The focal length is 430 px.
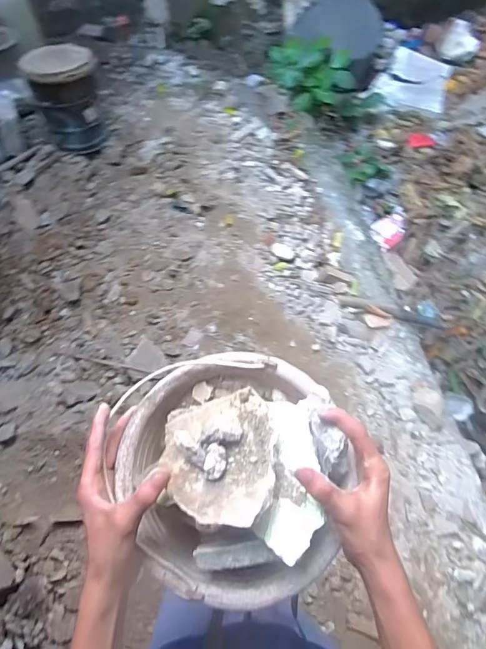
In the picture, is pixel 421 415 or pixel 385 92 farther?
pixel 385 92

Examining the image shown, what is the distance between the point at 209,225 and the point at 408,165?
1.157 m

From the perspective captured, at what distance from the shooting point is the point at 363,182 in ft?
7.154

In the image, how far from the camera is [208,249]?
1.785m

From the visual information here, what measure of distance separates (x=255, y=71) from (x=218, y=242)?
3.807ft

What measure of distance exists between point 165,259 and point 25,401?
2.427ft

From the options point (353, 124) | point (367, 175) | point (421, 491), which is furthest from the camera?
point (353, 124)

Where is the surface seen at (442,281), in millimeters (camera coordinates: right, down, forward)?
(938, -201, 2041)

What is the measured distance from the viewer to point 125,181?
1.942 meters

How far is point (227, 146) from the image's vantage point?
2.032 metres

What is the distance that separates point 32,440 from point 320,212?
1.436 meters

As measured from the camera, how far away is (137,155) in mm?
1992

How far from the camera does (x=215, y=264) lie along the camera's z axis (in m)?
1.750

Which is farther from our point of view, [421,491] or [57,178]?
[57,178]

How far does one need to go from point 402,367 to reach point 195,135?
1.409 metres

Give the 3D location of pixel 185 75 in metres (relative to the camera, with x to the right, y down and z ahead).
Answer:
(-0.297, -1.291, 2.257)

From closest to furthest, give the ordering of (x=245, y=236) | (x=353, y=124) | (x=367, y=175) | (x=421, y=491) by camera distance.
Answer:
(x=421, y=491)
(x=245, y=236)
(x=367, y=175)
(x=353, y=124)

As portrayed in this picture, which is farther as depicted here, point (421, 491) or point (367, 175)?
point (367, 175)

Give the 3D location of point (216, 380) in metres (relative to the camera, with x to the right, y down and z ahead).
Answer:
(-0.031, 0.066, 0.510)

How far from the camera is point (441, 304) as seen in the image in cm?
198.1

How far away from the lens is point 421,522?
1419 mm

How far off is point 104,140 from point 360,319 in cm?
140.4

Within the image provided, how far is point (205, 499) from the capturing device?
38.0cm
